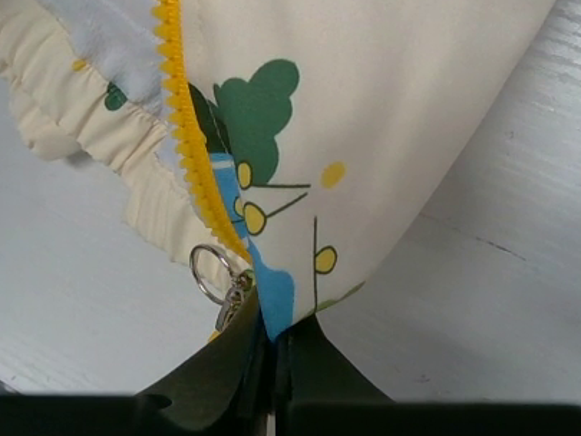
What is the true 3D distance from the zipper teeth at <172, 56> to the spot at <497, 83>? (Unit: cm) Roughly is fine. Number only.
7

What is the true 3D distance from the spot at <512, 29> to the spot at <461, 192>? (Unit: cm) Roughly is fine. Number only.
6

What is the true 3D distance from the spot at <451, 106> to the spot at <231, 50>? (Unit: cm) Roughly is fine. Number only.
5

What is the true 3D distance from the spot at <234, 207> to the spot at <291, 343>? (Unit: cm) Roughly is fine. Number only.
3

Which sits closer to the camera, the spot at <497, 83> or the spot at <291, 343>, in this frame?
spot at <291, 343>

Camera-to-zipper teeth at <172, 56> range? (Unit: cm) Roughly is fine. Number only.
11

